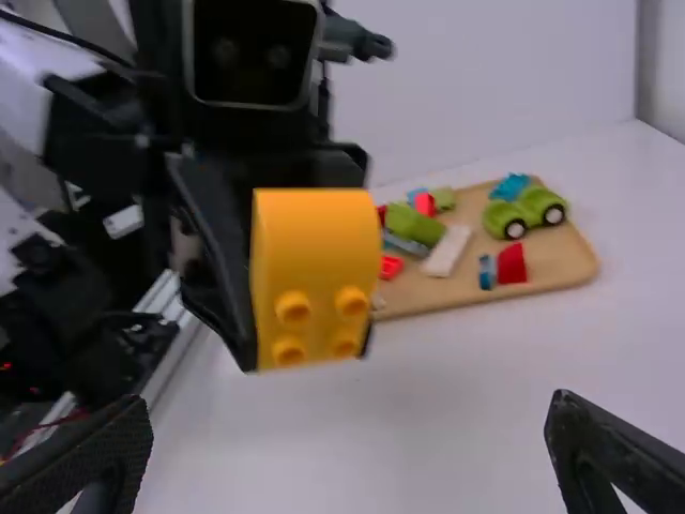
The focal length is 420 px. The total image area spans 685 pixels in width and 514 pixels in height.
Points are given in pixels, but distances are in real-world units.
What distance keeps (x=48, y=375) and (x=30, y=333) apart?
0.056 m

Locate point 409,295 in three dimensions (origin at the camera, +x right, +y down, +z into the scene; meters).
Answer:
(0.076, 0.038, 0.489)

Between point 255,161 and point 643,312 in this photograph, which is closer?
point 255,161

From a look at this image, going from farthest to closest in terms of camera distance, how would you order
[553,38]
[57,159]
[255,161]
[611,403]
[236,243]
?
[553,38] > [611,403] > [57,159] > [255,161] > [236,243]

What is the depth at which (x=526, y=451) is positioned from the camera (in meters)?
0.298

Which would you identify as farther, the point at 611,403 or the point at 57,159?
the point at 611,403

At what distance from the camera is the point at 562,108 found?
0.700m

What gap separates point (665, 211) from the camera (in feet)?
1.549

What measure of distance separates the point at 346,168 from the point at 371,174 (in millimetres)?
625

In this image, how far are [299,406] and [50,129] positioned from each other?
300mm

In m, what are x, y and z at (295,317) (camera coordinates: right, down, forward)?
(-0.012, 0.014, 0.110)

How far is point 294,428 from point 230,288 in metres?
0.296

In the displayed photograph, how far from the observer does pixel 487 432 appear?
12.60 inches

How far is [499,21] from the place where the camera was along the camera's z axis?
638 mm

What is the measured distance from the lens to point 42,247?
357 millimetres

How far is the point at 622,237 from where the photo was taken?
459 mm

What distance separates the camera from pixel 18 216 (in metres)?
0.347

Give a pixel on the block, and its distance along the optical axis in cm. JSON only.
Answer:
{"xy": [313, 268], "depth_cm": 10.6}
